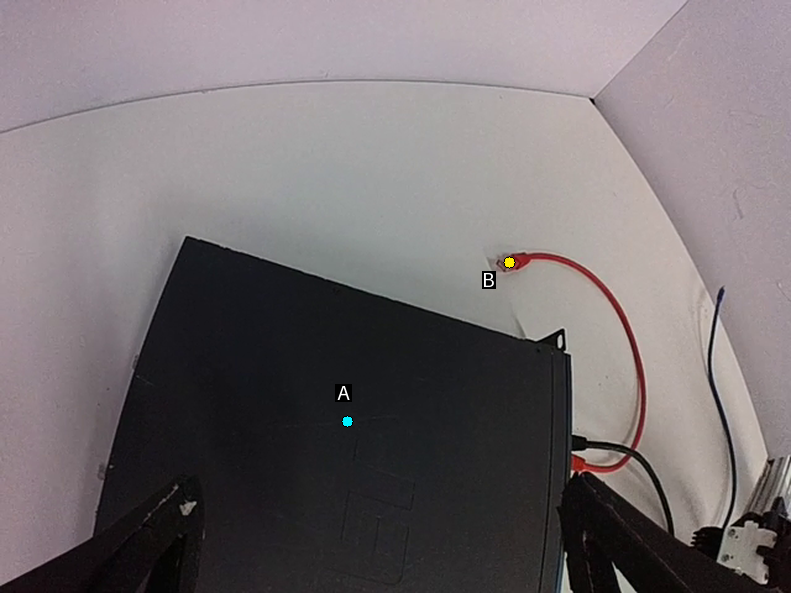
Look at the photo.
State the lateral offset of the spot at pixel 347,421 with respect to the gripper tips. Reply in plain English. Just about 2.0 cm left.
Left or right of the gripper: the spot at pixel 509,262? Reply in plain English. From what I can see, right.
